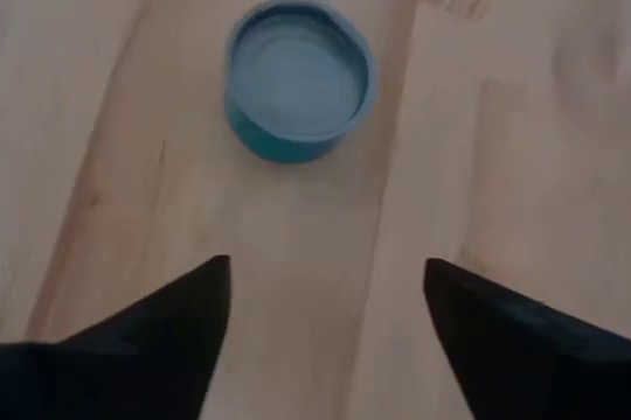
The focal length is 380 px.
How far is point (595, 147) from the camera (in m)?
0.23
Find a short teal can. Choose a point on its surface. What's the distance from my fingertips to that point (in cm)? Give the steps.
Where the fingertips would meet: pixel (336, 279), depth ≈ 11.0 cm
Short teal can: pixel (300, 63), depth ≈ 17.2 cm
Ahead = object depth - fingertip depth = 17.2 - 11.0 = 6.2 cm
Right of the fingertips ≈ -1.0 cm
Down from the fingertips ≈ -8.8 cm
Straight-line distance = √(ahead² + right² + down²) = √(6.2² + (-1.0)² + (-8.8)²) = 10.8 cm
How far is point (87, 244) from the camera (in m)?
0.16
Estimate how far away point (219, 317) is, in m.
0.09
